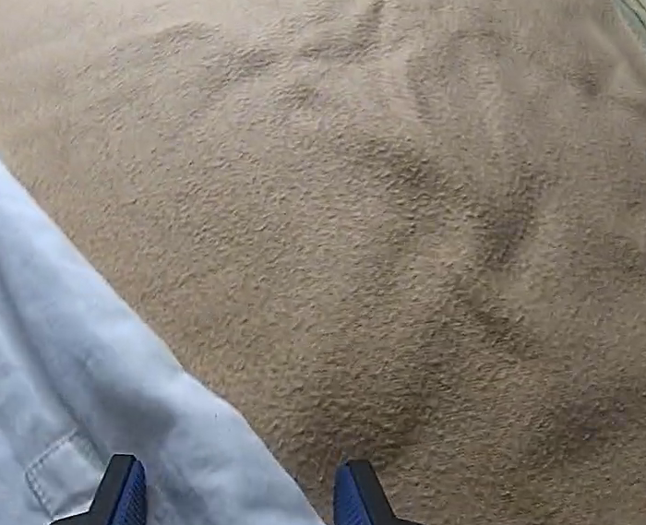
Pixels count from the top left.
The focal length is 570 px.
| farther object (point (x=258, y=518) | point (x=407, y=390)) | point (x=407, y=390) |
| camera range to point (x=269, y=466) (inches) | 4.6 |
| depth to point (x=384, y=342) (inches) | 5.4 |
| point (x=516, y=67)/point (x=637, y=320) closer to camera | point (x=637, y=320) |
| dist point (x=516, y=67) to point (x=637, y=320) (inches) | 3.9 |
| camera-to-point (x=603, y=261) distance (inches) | 5.8 |
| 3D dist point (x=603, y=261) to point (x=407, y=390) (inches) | 2.7 |
